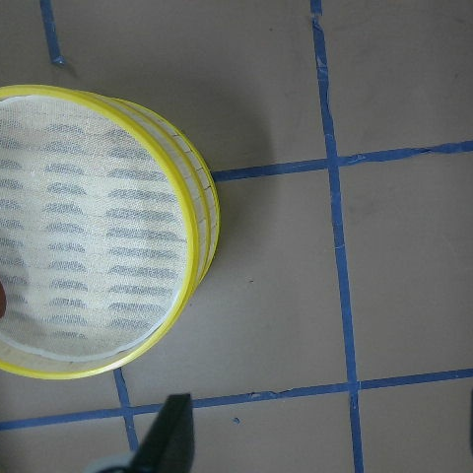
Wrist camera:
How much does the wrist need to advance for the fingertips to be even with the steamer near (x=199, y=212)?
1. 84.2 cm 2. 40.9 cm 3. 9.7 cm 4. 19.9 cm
4
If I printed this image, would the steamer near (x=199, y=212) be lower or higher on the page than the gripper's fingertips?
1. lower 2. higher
2
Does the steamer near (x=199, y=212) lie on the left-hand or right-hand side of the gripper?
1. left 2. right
1
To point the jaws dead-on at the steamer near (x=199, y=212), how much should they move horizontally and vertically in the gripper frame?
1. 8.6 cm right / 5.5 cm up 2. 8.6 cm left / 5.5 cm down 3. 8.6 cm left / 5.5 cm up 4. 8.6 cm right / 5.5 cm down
3
